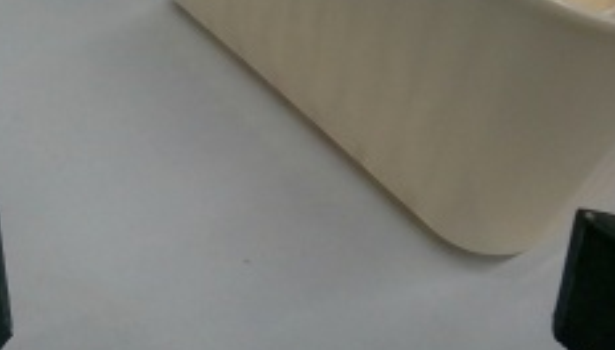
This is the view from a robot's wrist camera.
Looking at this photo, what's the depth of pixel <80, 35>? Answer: 37.3 cm.
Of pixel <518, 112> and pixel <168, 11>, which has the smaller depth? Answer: Pixel <518, 112>.
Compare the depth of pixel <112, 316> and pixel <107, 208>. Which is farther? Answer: Pixel <107, 208>.
